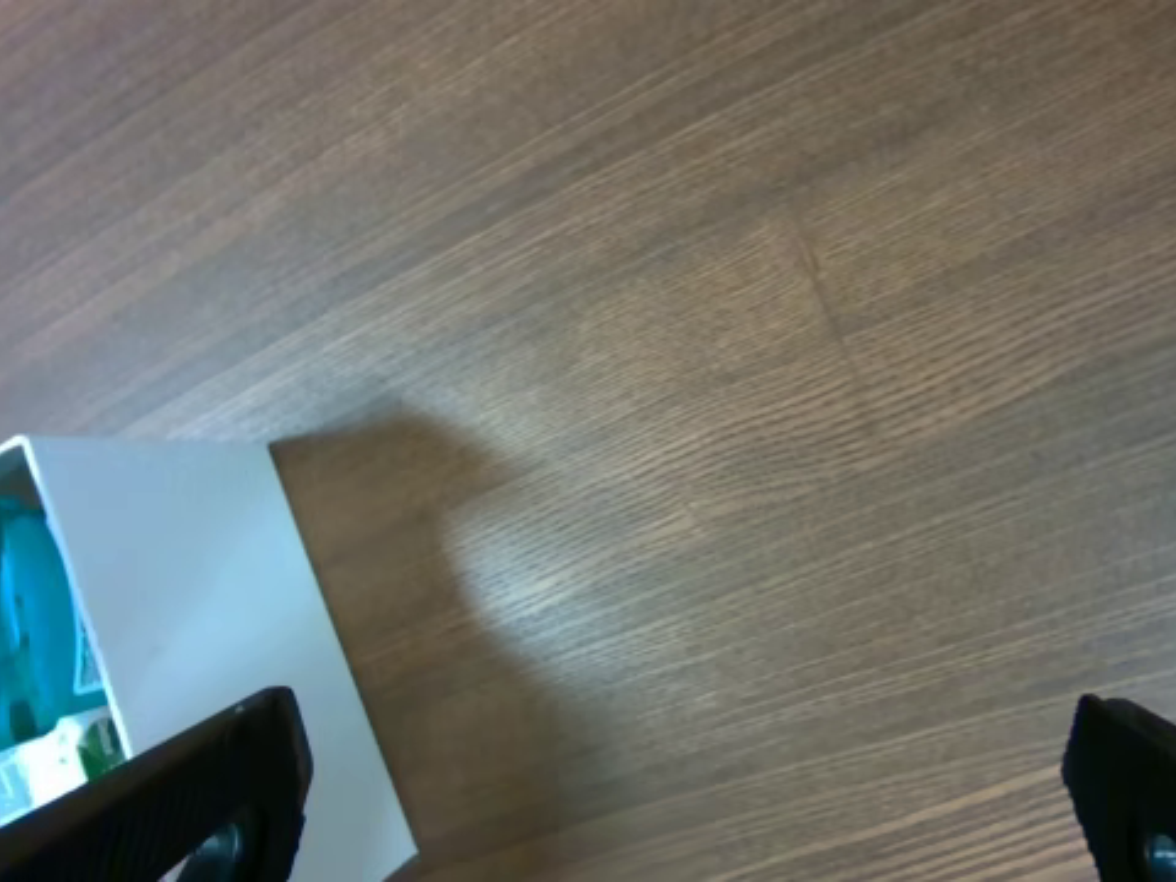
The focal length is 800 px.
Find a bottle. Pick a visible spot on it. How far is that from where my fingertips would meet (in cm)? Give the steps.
Where the fingertips would meet: at (706, 730), depth ≈ 9.5 cm
Bottle: at (15, 677), depth ≈ 23.0 cm
Forward = object depth − fingertip depth = 23.0 − 9.5 = 13.5 cm
Right of the fingertips ≈ -20.2 cm
Down from the fingertips ≈ 3.5 cm
Straight-line distance = √(forward² + right² + down²) = √(13.5² + (-20.2)² + 3.5²) = 24.5 cm
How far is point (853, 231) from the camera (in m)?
0.294
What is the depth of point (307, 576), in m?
0.333
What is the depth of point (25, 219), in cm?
38.2
